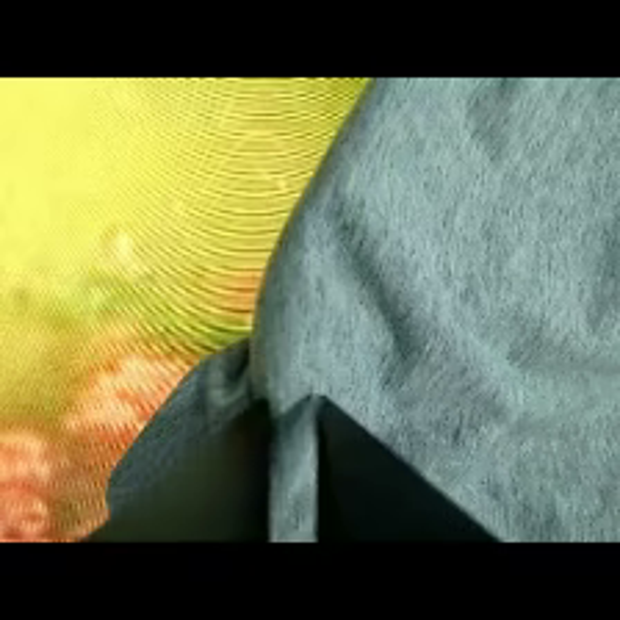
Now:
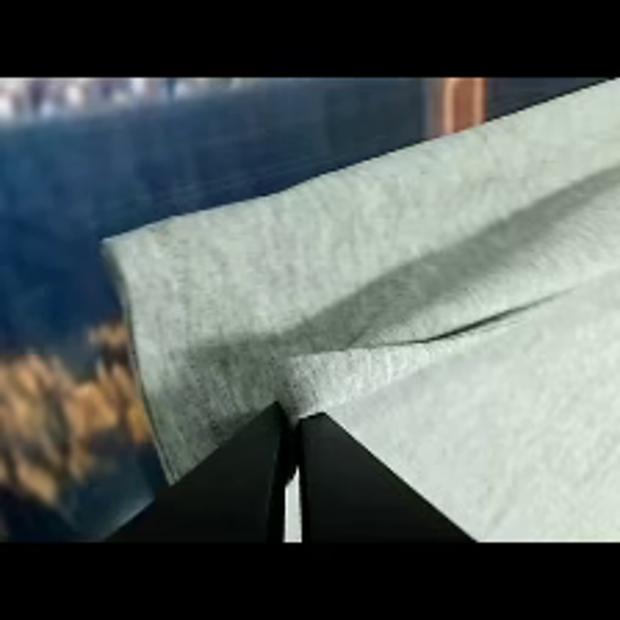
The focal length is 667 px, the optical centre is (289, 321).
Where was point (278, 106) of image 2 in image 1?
out of view
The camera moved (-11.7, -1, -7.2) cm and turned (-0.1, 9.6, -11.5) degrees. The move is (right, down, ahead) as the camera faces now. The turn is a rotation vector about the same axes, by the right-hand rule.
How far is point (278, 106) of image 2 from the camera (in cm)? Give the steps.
Same point in image 1: out of view, so can't triangulate
Estimated depth ≈ 19.1 cm
